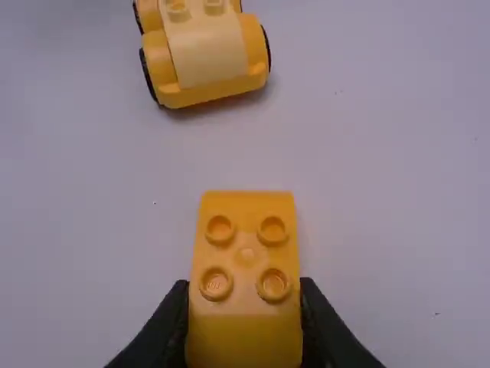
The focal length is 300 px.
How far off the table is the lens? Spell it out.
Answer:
Eleven centimetres.
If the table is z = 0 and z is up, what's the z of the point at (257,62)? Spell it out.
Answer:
Two centimetres.
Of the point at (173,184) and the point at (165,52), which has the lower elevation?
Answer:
The point at (173,184).
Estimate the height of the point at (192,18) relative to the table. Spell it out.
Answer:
Four centimetres.
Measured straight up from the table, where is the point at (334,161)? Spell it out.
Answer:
Zero centimetres.
